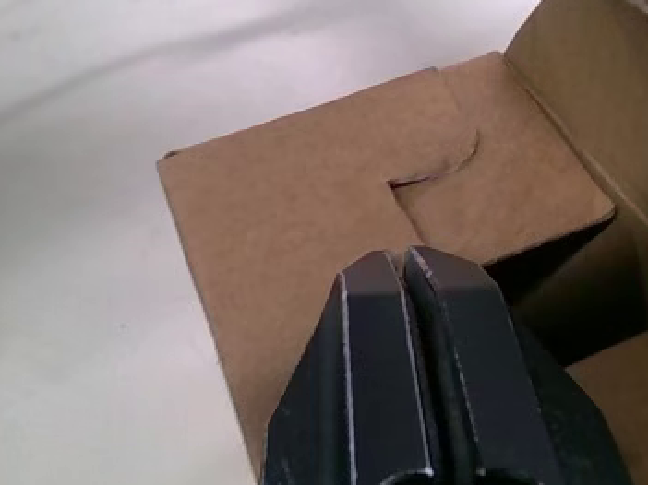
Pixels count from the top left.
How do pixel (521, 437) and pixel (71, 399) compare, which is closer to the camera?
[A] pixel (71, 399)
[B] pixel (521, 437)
B
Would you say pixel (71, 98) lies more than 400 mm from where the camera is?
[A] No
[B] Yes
A
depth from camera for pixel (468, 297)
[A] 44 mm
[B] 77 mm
B
